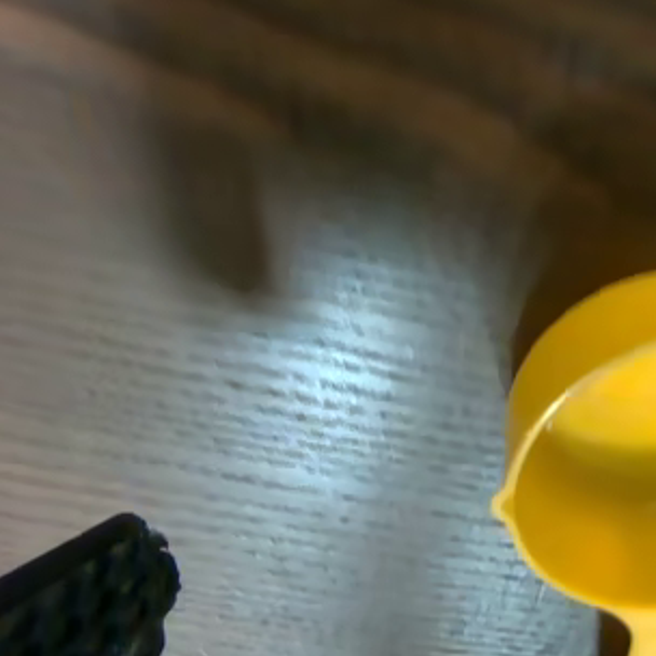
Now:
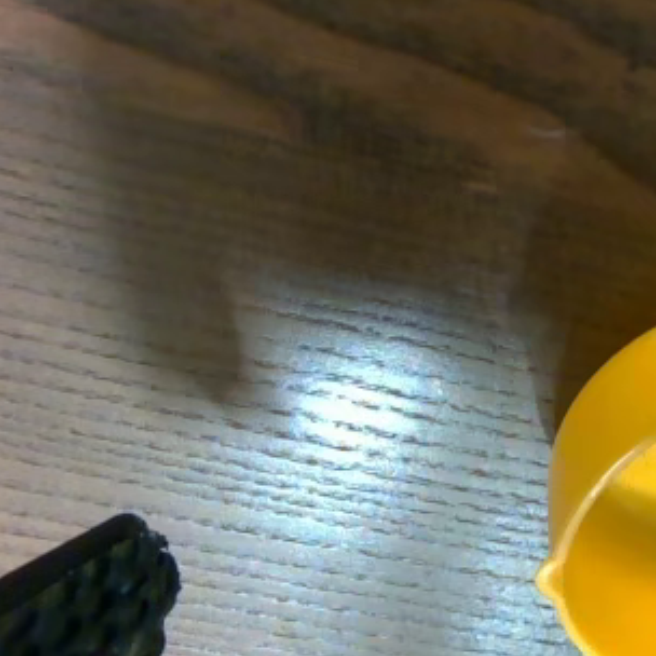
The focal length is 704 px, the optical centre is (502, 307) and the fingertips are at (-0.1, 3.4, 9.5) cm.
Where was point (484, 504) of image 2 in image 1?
[451, 454]
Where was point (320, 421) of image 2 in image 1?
[308, 381]
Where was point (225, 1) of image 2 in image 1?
[220, 15]
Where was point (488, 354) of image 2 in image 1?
[452, 324]
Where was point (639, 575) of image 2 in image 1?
[583, 510]
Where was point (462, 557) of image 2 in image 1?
[434, 501]
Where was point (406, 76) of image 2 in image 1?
[378, 85]
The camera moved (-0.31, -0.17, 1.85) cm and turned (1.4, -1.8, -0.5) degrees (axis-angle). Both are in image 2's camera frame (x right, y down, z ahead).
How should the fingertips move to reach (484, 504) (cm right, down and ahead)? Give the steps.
Match in image 1: (451, 454)
Lens distortion: small
Corrected for the turn = (451, 454) rotated by (-1.4, 1.8, 0.5) degrees = (472, 471)
Disparity in y = 471 − 504 = -33 px
Pixels from centre = 471 − 307 = 164 px
Depth = (focal length × move down − pixels from centre × move ahead) / disparity = (704 × (-0.17) − 164 × 1.85) / (-33) = (-119.68 − 303.4) / (-33) = -423.08 / (-33) = 12.8 cm
Right of the camera = (x − centre x) × depth / focal length = (484 − 502) × 12.8 / 704 = -0.3 cm
Down from the camera = (y − centre y) × depth / focal length = (504 − 307) × 12.8 / 704 = 3.6 cm
From the fingertips = (right, down, depth) − fingertips = (-0.3, 3.6, 12.8) − (-0.1, 3.4, 9.5) = (-0.2, 0.2, 3.3) cm
If I closed now, would that point be between the fingertips? no
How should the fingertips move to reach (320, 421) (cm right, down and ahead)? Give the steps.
Match in image 1: (308, 381)
Lens distortion: small
Corrected for the turn = (308, 381) rotated by (-1.4, 1.8, 0.5) degrees = (330, 396)
Disparity in y = 396 − 421 = -25 px
Pixels from centre = 396 − 307 = 89 px
Depth = (focal length × move down − pixels from centre × move ahead) / disparity = (704 × (-0.17) − 89 × 1.85) / (-25) = (-119.68 − 164.65) / (-25) = -284.33 / (-25) = 11.4 cm
Right of the camera = (x − centre x) × depth / focal length = (320 − 502) × 11.4 / 704 = -2.9 cm
Down from the camera = (y − centre y) × depth / focal length = (421 − 307) × 11.4 / 704 = 1.8 cm
From the fingertips = (right, down, depth) − fingertips = (-2.9, 1.8, 11.4) − (-0.1, 3.4, 9.5) = (-2.8, -1.6, 1.9) cm
If I closed now, would that point be between the fingertips? no
